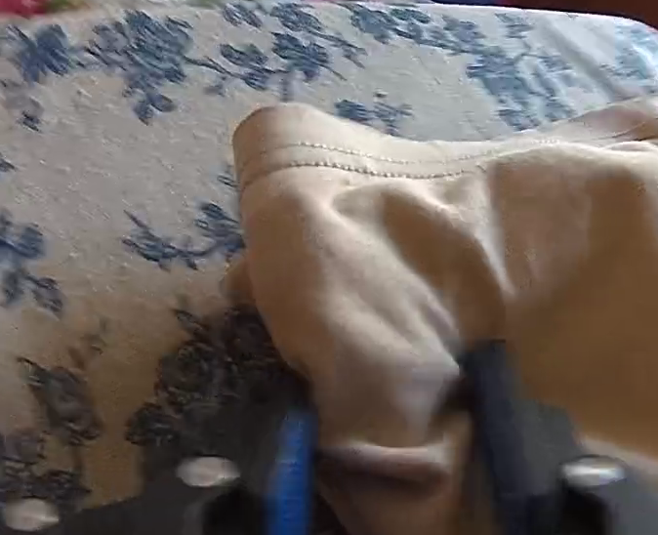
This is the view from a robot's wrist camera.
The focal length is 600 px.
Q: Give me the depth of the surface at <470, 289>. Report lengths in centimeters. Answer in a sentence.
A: Seen from the camera, the surface at <470, 289> lies at a depth of 12.0 centimeters.
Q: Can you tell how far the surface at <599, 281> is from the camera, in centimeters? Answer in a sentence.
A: Looking through the camera, the surface at <599, 281> is about 13.1 centimeters away.
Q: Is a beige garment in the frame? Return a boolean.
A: True
